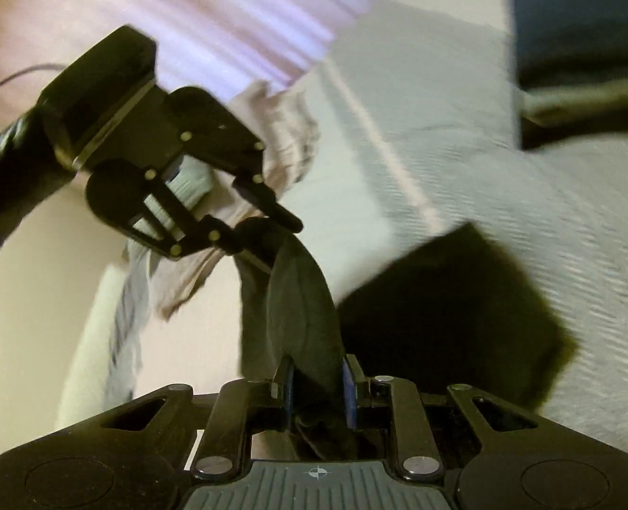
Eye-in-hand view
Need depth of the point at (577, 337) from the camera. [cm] Roughly 21.0cm from the viewpoint.
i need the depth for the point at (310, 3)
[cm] Roughly 139.9cm.
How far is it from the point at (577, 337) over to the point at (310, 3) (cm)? Close to 178.1cm.
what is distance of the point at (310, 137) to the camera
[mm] That's 805mm.
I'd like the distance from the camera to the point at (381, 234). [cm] 45.4cm.
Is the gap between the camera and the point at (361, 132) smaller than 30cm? No.
